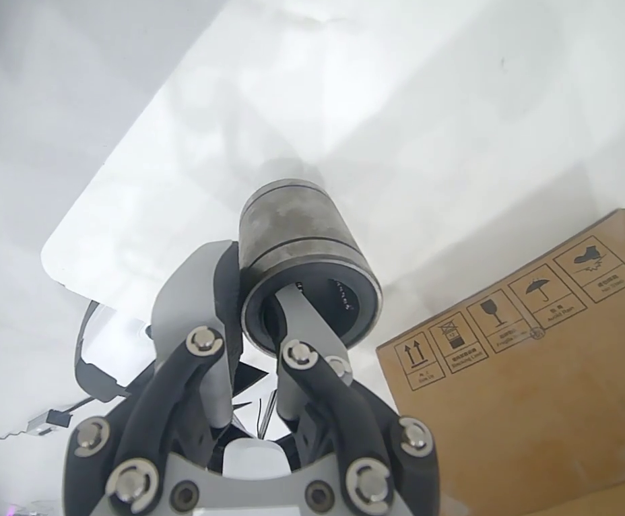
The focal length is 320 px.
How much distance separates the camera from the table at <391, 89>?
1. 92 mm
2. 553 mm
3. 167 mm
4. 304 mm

3

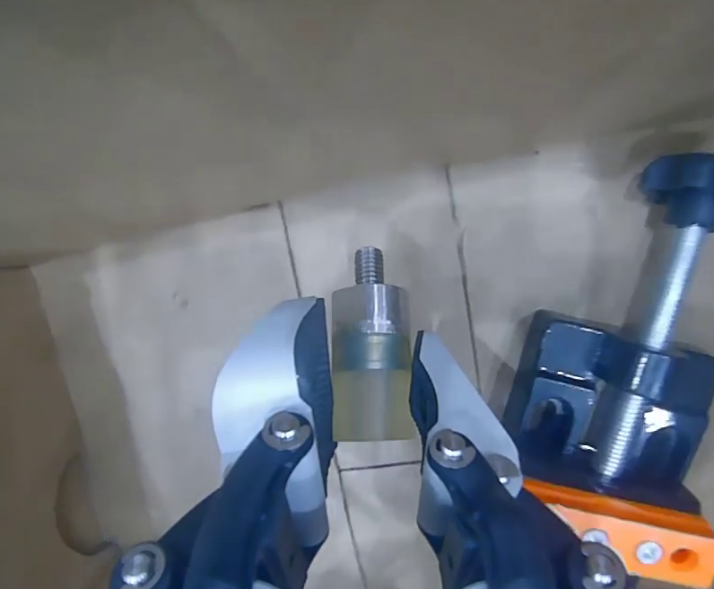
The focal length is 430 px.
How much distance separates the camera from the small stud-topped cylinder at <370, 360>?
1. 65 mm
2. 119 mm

2

